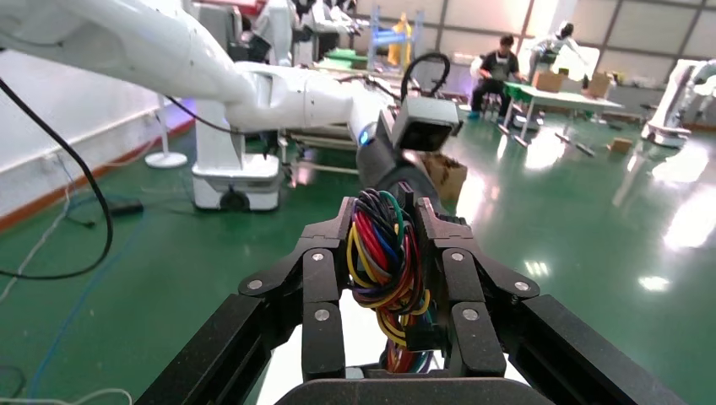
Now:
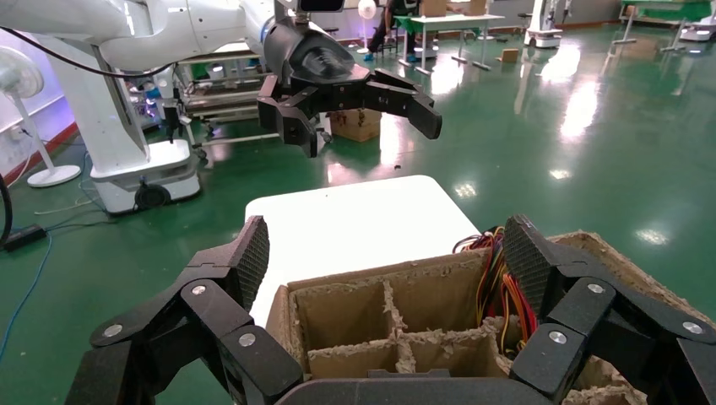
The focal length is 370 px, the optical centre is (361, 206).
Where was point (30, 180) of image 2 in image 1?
[147, 158]
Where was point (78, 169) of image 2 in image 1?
[185, 159]
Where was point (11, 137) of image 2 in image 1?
[146, 121]
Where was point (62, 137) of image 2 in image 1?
[182, 128]
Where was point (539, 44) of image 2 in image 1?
[659, 140]
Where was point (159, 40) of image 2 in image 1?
[272, 112]
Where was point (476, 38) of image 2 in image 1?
[587, 119]
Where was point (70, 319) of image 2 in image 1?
[136, 293]
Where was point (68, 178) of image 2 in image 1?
[175, 165]
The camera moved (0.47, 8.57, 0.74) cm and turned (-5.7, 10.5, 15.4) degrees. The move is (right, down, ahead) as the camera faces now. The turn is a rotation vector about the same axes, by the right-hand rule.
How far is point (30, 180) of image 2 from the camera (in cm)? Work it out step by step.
In image 1: (147, 158)
Lens distortion: small
With the camera's turn undone = (147, 158) rotated by (5.7, -10.5, -15.4) degrees = (30, 189)
Shift in y = 189 - 180 = 9 px, too small to triangulate
Depth by eye ≈ 290.6 cm
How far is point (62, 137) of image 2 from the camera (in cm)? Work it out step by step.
In image 1: (182, 128)
Lens distortion: small
With the camera's turn undone = (182, 128) rotated by (5.7, -10.5, -15.4) degrees = (62, 145)
Shift in y = 145 - 137 = 8 px, too small to triangulate
Depth by eye ≈ 373.1 cm
